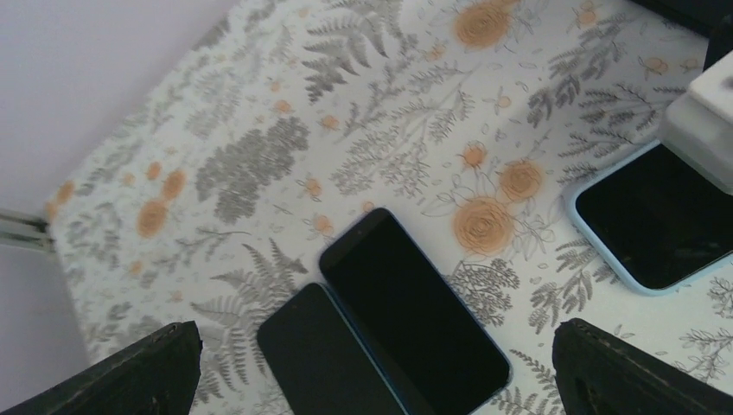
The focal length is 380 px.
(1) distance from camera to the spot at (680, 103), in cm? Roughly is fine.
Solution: 14
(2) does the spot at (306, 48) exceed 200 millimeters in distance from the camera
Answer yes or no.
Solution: Yes.
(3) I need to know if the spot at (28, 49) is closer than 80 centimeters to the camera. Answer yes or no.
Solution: Yes.
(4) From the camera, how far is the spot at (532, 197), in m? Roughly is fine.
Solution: 0.26
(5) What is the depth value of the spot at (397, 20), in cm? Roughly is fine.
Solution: 34
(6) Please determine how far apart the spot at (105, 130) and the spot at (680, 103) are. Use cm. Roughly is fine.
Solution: 54
